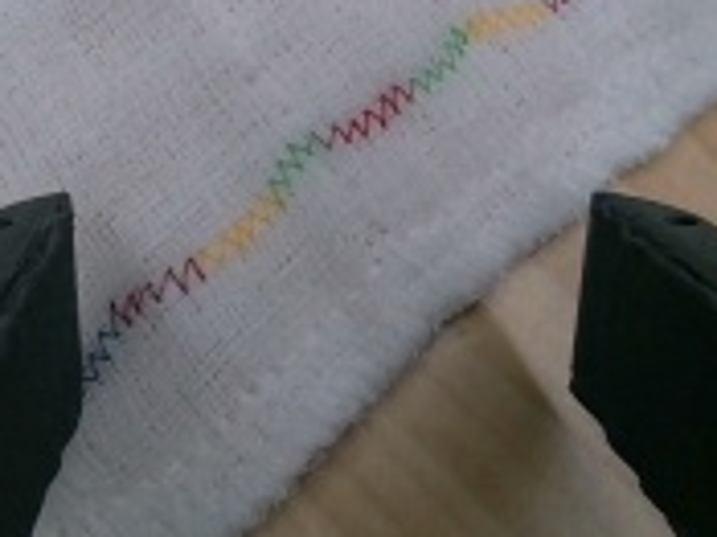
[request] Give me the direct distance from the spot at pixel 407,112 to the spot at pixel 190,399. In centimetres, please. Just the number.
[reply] 5.1
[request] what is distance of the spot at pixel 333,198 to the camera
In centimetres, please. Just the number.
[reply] 12.4
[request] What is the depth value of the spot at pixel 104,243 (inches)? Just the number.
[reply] 4.6
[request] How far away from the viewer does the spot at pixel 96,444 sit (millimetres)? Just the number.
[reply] 100
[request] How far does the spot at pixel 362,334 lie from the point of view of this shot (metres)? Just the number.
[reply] 0.119
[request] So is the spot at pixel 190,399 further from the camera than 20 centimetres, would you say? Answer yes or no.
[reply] no
